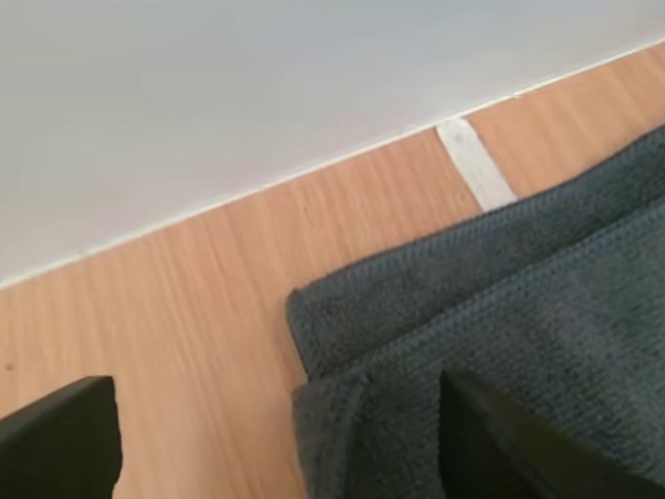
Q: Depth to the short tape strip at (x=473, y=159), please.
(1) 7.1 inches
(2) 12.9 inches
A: (1)
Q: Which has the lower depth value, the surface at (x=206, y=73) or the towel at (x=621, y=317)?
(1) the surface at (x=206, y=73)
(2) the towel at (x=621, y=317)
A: (1)
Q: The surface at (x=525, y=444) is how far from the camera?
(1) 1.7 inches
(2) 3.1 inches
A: (2)
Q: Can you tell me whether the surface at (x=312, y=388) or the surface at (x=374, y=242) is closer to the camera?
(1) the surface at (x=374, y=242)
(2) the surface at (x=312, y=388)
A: (2)
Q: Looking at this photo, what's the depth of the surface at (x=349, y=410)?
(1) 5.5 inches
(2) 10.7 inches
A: (1)
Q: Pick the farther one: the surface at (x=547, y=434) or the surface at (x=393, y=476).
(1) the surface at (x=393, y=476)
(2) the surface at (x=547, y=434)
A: (1)
